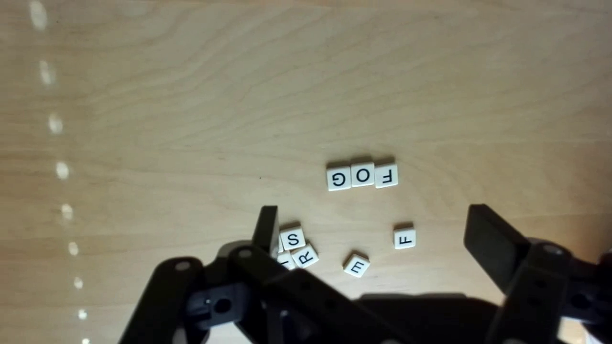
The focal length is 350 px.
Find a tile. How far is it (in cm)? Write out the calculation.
Pixel: (387, 179)
Edge pixels: (375, 176), (398, 174)
Apparent size = √((398 − 375)² + (176 − 174)²) = 23 px
Physical size ≈ 1.8 cm
Depth = focal length × physical size / apparent size = 350 × 1.8 / 23 = 27.4 cm
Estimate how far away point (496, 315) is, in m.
0.078
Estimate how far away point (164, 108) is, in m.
0.243
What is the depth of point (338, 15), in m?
0.231
